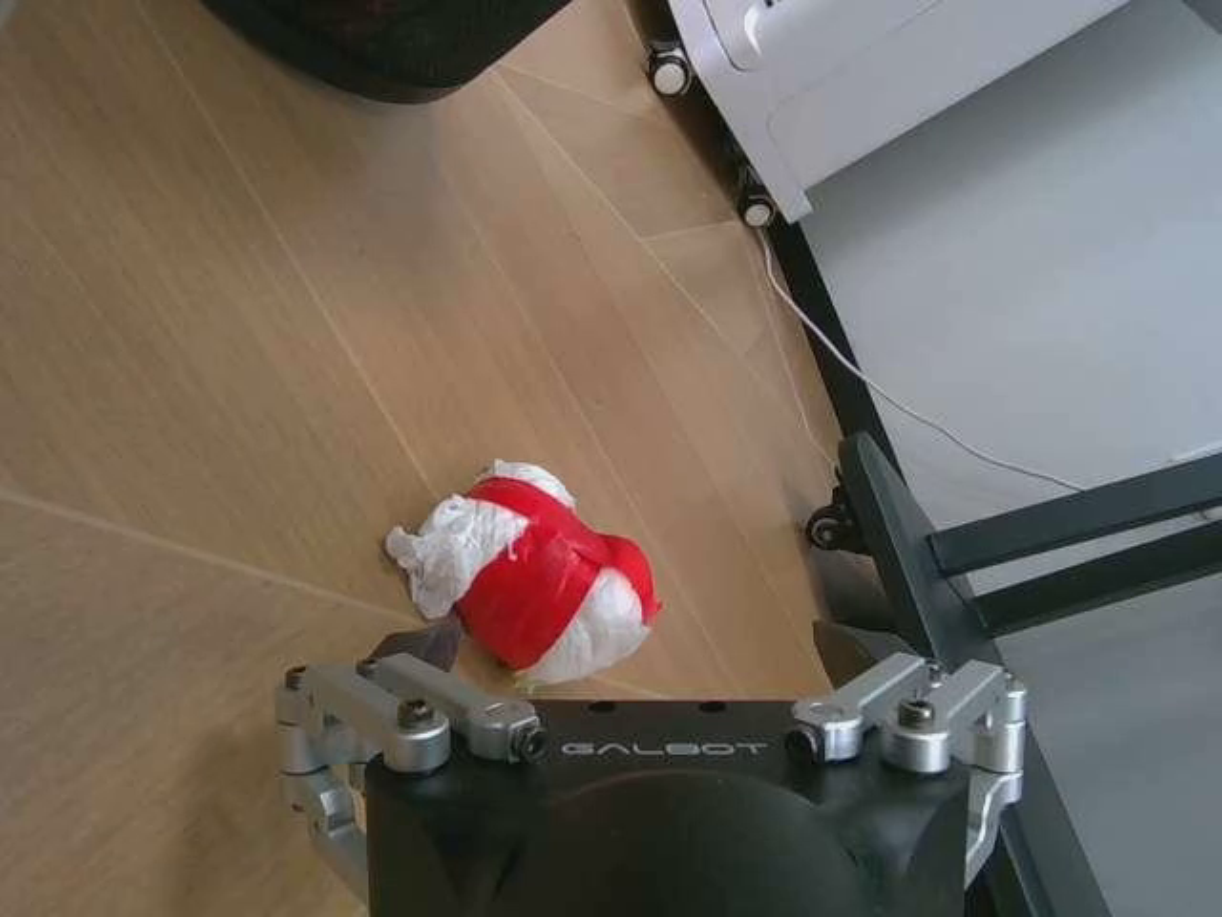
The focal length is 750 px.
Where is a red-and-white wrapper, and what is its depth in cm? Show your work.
Pixel: (526, 574)
Endpoints: (439, 505), (624, 658)
Size in the image = sqrt((624 - 439)^2 + (658 - 505)^2) = 240 px
Real size: about 7.7 cm
Distance from the camera = focal length * real size / size in the image = 750 * 7.7 / 240 = 24.1 cm
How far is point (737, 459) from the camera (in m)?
0.614
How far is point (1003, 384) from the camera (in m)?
1.049
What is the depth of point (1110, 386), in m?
0.970
